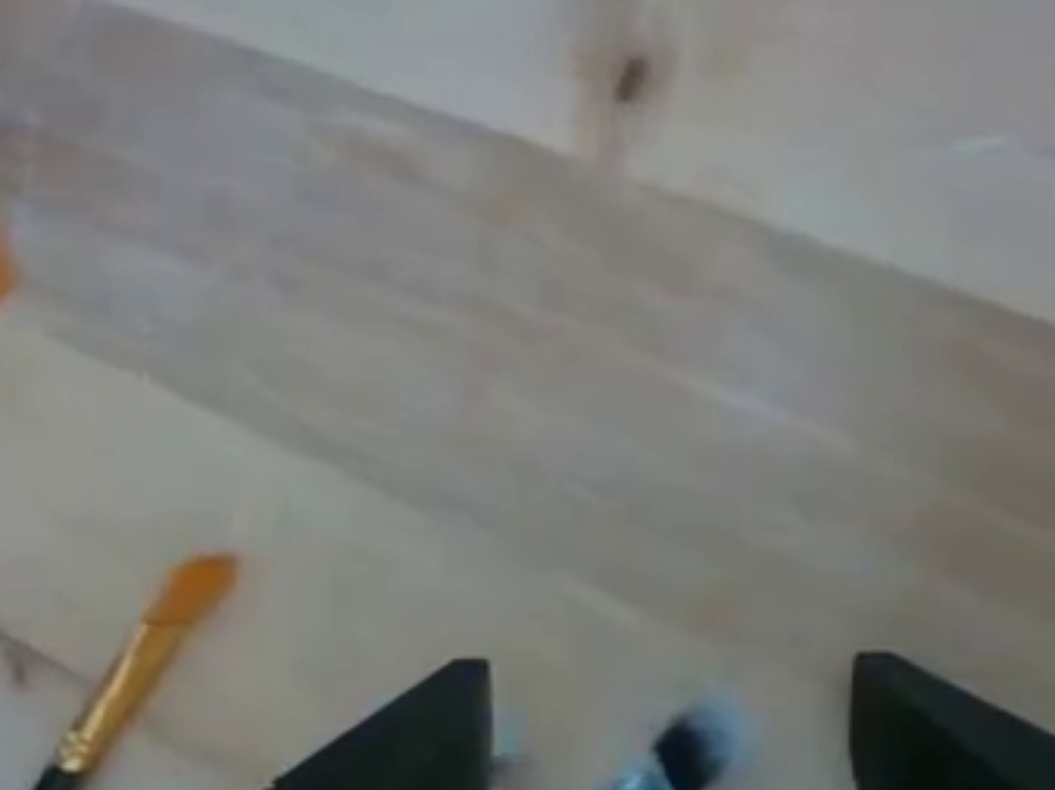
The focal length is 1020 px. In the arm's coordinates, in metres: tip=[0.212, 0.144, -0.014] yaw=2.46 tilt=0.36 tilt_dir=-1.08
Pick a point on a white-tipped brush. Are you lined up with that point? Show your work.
White-tipped brush: at (688, 757)
Where the gripper would land: (711, 681)
Offset right in the picture ≈ -0.002 m
Offset up in the picture ≈ -0.009 m
Picture right, in the arm's axes = (cos(yaw), sin(yaw)) = (cos(2.46), sin(2.46)) = (-0.777, 0.630)
Picture up, in the arm's axes = (-sin(yaw), cos(yaw)) = (-0.630, -0.777)
Move = offset right × picture right + offset up × picture up = -0.002 × (-0.777, 0.630) + (-0.009) × (-0.630, -0.777) = (0.007, 0.006) m
Goal = tip + move = (0.212, 0.144) + (0.007, 0.006) = (0.219, 0.150) m
Length of the move = √(0.007² + 0.006²) = 0.009 m
Lined up (within 0.02 m)? 0.009 < 0.02, so yes
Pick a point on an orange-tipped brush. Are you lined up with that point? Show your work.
Orange-tipped brush: at (204, 576)
Where the gripper would land: (711, 681)
Offset right in the picture ≈ -0.069 m
Offset up in the picture ≈ 0.007 m
Picture right, in the arm's axes = (cos(yaw), sin(yaw)) = (cos(2.46), sin(2.46)) = (-0.777, 0.630)
Picture up, in the arm's axes = (-sin(yaw), cos(yaw)) = (-0.630, -0.777)
Move = offset right × picture right + offset up × picture up = -0.069 × (-0.777, 0.630) + 0.007 × (-0.630, -0.777) = (0.049, -0.049) m
Goal = tip + move = (0.212, 0.144) + (0.049, -0.049) = (0.261, 0.095) m
Length of the move = √(0.049² + (-0.049)²) = 0.069 m
Lined up (within 0.02 m)? 0.069 ≥ 0.02, so no
